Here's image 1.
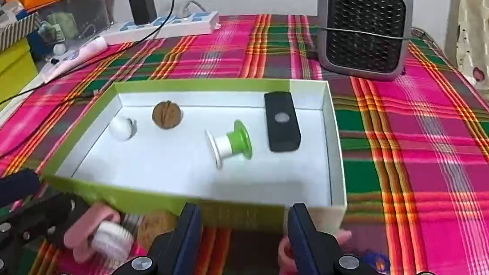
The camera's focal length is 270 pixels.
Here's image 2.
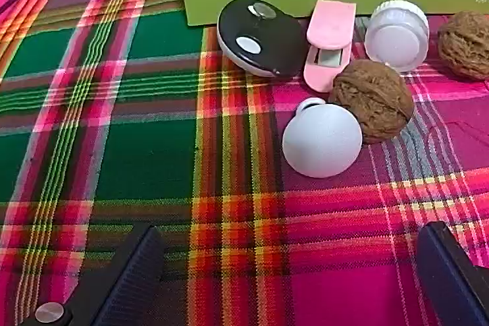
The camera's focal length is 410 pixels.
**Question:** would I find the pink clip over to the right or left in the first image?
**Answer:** Left

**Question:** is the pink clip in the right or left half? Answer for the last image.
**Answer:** Right

